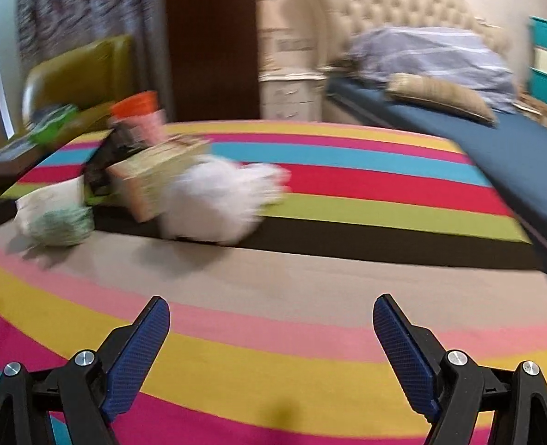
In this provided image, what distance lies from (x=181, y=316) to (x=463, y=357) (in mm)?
161

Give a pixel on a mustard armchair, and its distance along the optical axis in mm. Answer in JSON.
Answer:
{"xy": [85, 72], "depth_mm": 1211}

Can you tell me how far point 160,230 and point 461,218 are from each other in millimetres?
294

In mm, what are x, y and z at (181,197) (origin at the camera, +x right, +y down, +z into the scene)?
(-66, -18, 197)

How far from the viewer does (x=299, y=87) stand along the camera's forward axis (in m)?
1.575

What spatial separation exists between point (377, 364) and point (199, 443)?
10.7 cm

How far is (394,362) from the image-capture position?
0.087 m

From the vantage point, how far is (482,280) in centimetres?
18.1

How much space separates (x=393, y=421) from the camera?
11.2cm

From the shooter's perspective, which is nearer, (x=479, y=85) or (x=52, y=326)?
(x=52, y=326)

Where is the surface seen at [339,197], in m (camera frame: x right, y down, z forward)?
(0.066, -0.024, 0.278)

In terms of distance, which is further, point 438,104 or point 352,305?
point 438,104

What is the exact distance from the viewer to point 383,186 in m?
0.295

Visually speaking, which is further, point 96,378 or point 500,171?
point 500,171

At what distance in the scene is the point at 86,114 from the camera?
3.388ft

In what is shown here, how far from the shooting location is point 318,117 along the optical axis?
1719mm

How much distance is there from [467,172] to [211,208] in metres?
0.346

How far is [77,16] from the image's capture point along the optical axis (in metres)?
1.205
